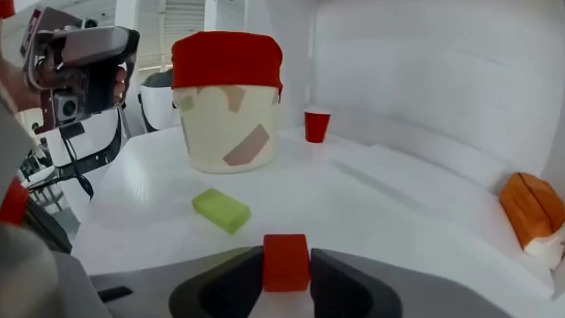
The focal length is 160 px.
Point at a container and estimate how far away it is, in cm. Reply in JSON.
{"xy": [227, 60], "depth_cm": 16.6}
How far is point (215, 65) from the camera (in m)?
0.164
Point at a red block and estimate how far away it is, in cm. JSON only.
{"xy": [285, 262], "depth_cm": 9.5}
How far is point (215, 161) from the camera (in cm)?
21.9
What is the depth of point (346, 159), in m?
0.294
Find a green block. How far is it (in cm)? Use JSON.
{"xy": [219, 209], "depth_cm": 14.6}
